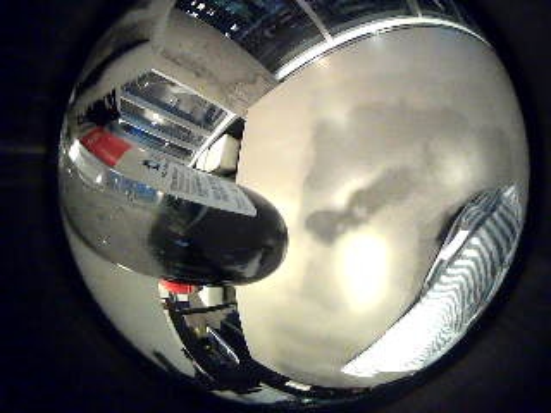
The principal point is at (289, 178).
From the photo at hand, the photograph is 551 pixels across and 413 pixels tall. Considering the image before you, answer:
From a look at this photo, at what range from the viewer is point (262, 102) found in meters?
0.407

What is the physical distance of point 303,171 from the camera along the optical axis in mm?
230

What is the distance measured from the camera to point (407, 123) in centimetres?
13.9

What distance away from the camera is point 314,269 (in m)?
0.168

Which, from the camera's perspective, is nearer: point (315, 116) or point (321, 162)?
point (321, 162)

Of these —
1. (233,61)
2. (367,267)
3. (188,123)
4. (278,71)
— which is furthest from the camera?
(188,123)

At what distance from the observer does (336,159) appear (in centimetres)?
19.8

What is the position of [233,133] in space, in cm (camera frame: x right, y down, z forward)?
(-91.1, -60.6, 180.4)

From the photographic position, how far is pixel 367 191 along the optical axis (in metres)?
0.158

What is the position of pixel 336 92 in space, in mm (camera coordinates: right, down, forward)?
(88, -166, 230)

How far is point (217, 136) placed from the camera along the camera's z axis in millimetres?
1928

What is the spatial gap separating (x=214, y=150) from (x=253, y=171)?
1.723 meters

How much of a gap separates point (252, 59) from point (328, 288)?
1.539m

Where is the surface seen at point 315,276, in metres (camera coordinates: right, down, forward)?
(0.034, 0.157, 0.163)

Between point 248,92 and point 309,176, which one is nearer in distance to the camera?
point 309,176

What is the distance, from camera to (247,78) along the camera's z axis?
0.924 m

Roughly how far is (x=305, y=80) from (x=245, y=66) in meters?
0.995

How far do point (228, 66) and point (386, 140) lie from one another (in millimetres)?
1225

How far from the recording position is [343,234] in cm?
16.1

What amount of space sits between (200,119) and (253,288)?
3127mm

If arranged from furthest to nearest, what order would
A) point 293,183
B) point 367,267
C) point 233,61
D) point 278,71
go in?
1. point 278,71
2. point 233,61
3. point 293,183
4. point 367,267

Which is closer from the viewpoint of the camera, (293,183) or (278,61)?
(293,183)

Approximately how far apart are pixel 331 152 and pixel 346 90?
0.136m
